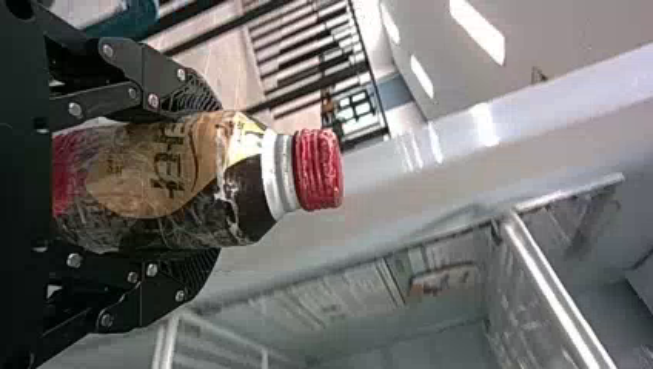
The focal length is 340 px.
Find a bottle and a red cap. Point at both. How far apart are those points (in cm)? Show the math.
Bottle: pixel (188, 183), depth ≈ 12.9 cm
Red cap: pixel (316, 156), depth ≈ 12.7 cm
Difference in the image plane ≈ 5.0 cm
Depth difference = 12.9 − 12.7 = 0.2 cm
Distance = √(difference in the image plane² + depth difference²) = √(5.0² + 0.2²) = 5.0 cm
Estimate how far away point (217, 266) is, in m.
0.272
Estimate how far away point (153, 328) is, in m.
0.322
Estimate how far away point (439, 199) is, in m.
0.246
